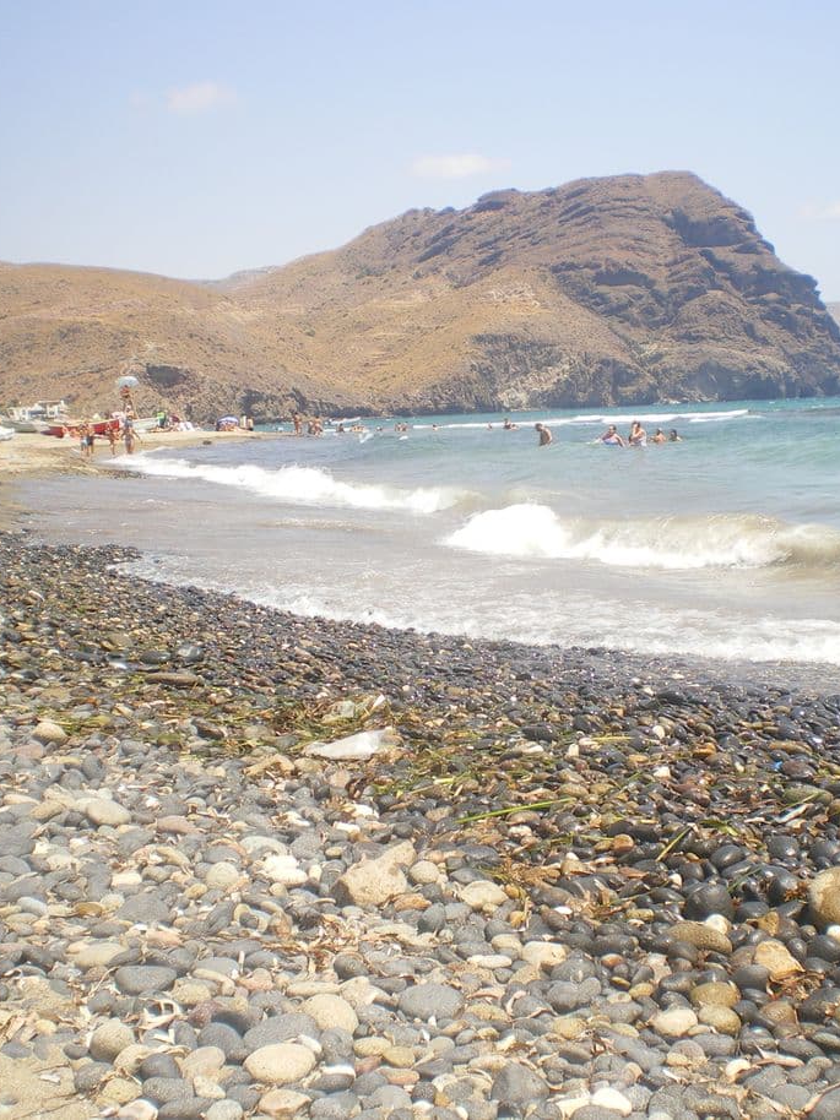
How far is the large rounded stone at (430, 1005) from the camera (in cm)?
283.2
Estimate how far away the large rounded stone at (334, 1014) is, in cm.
270.1
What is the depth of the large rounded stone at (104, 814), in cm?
394.9
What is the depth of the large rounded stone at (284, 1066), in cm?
245.4
